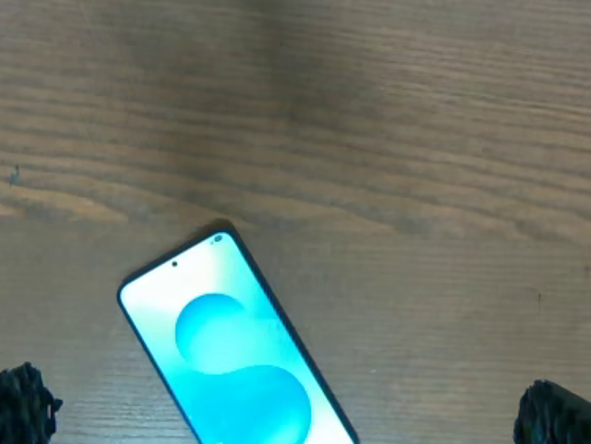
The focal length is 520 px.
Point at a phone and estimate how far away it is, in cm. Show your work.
Pixel: (264, 416)
Edges: (182, 411), (299, 343)
Apparent size = sqrt((299 - 182)**2 + (411 - 343)**2) = 135 px
True size ~ 7.4 cm
Depth = focal length * true size / apparent size = 520 * 7.4 / 135 = 28.5 cm
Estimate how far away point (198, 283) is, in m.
0.289
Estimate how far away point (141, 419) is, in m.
0.284
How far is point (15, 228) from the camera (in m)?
0.291
